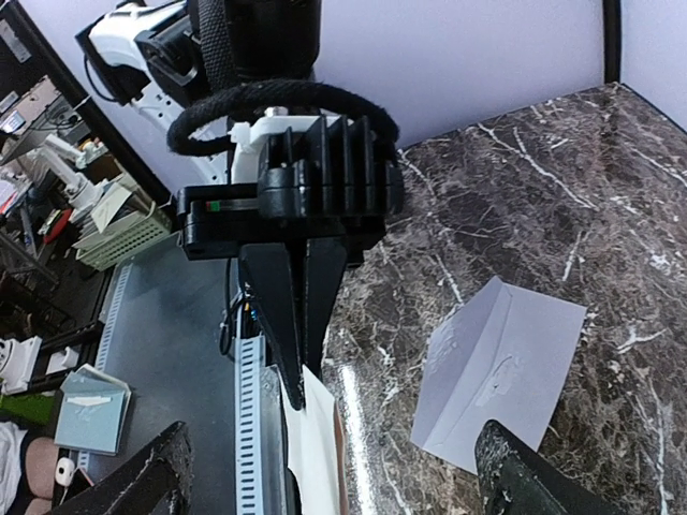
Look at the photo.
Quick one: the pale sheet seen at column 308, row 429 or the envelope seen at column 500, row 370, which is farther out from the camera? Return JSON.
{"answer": "envelope"}
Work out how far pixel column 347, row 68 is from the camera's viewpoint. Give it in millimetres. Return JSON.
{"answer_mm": 569}
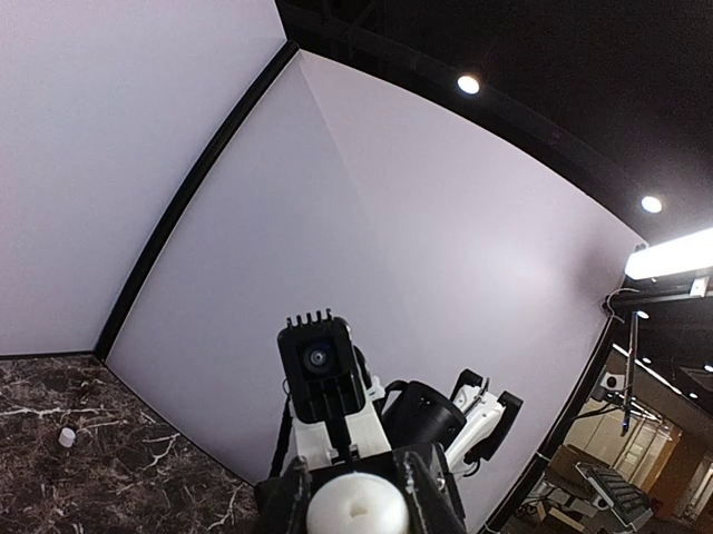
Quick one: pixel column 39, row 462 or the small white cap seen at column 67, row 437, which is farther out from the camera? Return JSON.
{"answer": "small white cap seen at column 67, row 437"}
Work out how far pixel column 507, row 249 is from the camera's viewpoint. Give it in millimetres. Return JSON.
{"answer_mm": 770}
